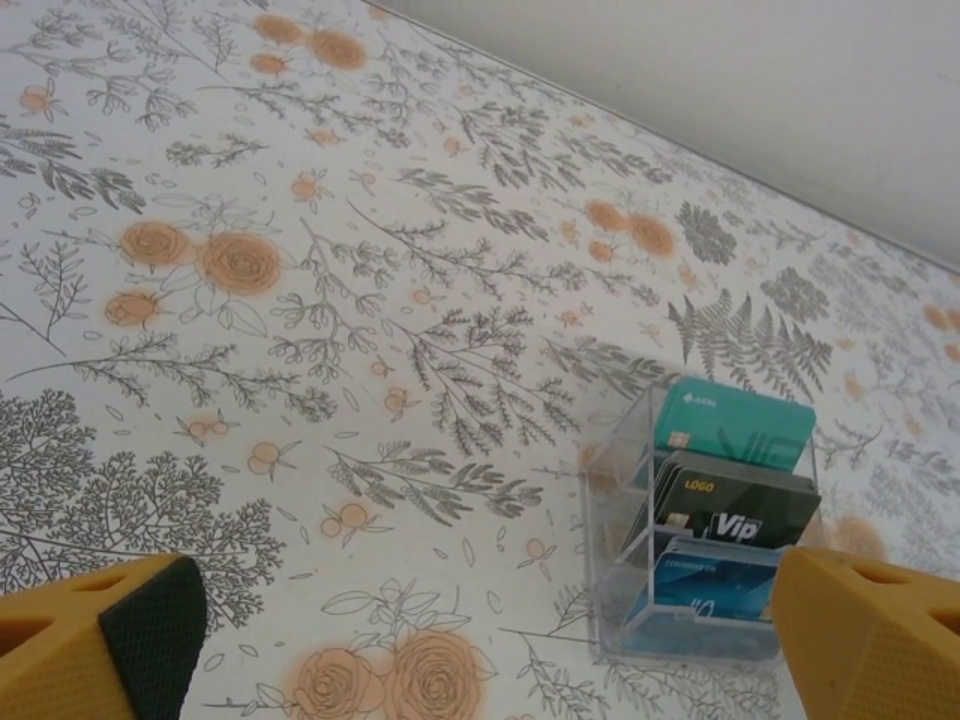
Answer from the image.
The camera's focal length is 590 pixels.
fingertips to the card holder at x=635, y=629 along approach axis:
11.6 centimeters
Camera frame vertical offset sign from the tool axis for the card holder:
down
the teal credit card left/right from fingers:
11.2 centimeters right
